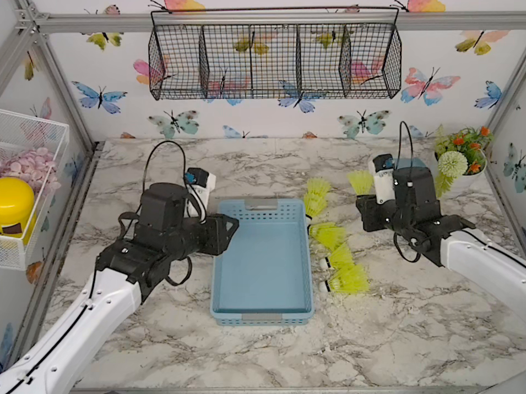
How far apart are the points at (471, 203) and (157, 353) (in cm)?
86.2
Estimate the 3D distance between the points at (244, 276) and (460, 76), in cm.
76.6
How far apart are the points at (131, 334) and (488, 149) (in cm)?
110.7
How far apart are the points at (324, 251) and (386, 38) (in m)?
0.52
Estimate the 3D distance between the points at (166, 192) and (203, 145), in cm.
65.0
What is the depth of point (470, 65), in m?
1.05
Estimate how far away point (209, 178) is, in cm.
72.1
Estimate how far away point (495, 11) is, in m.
0.95
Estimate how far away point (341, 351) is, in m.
0.86
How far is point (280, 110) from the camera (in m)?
1.18
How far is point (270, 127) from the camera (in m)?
1.23
